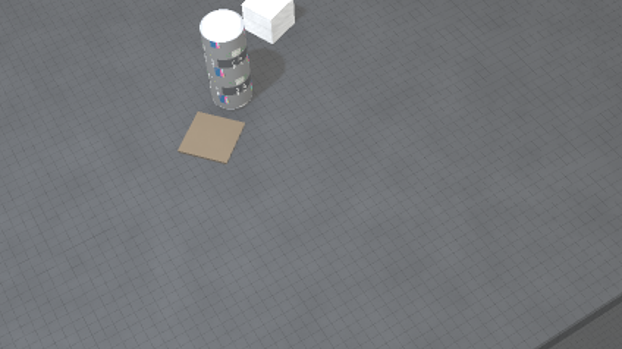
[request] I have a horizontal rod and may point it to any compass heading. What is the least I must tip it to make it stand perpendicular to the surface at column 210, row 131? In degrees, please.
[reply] approx. 90°
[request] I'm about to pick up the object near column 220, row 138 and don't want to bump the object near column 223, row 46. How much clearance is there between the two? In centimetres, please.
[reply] approx. 1.4 centimeters
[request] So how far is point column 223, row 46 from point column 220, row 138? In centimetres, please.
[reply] approx. 12.8 centimeters
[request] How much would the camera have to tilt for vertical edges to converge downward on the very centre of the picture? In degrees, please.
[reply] approx. 35°
